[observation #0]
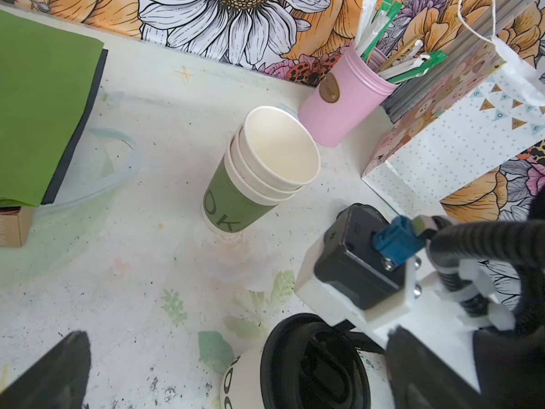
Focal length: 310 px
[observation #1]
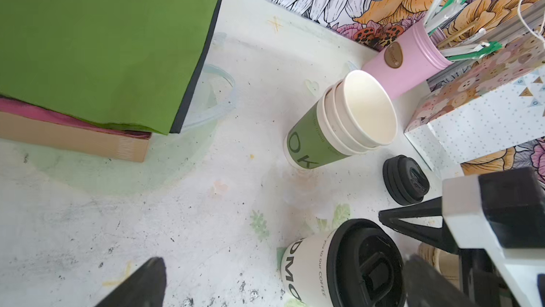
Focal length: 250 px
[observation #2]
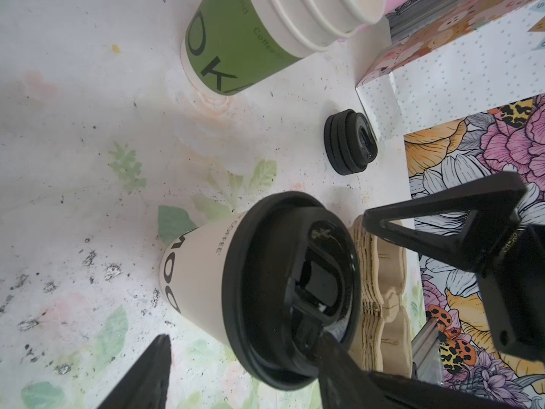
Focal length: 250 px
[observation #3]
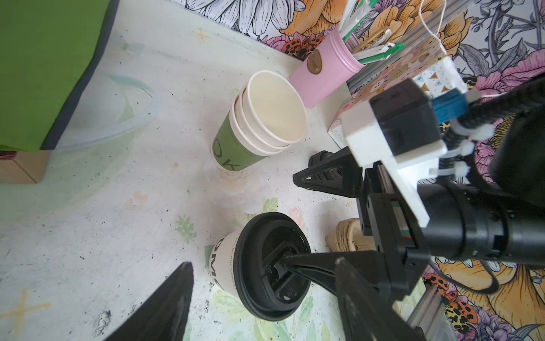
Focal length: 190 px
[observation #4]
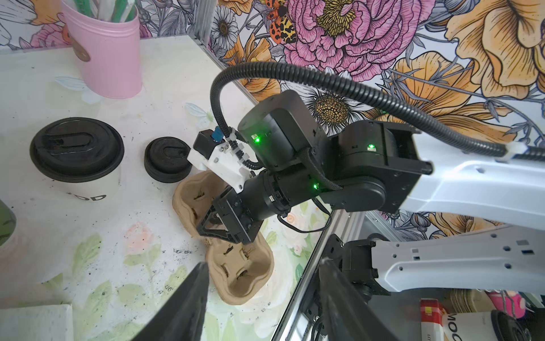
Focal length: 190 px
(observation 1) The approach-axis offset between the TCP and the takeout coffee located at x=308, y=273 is 0.10 meters.
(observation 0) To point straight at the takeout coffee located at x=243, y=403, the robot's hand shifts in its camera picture down.
